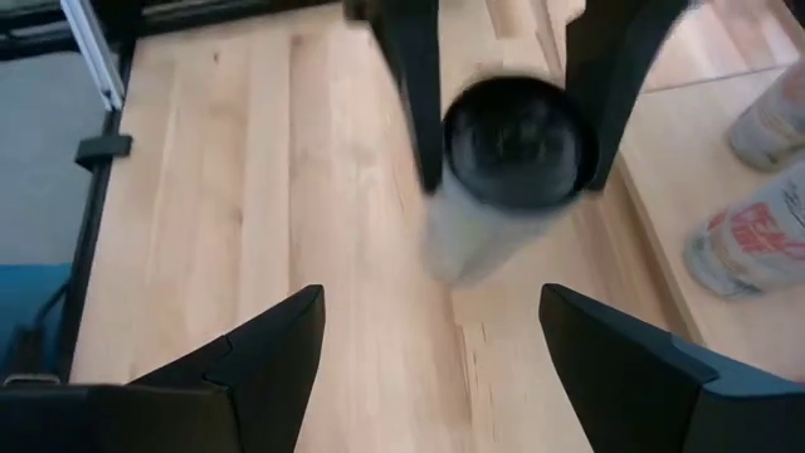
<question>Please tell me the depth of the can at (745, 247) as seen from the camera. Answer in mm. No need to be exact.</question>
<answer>Its depth is about 230 mm.</answer>
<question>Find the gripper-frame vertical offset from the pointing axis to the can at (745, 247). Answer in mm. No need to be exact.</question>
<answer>Shift 35 mm down.</answer>
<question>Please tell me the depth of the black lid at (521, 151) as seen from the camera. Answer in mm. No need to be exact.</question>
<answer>Its depth is about 138 mm.</answer>
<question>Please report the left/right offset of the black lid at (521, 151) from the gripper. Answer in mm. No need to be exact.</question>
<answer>I'd say 30 mm right.</answer>
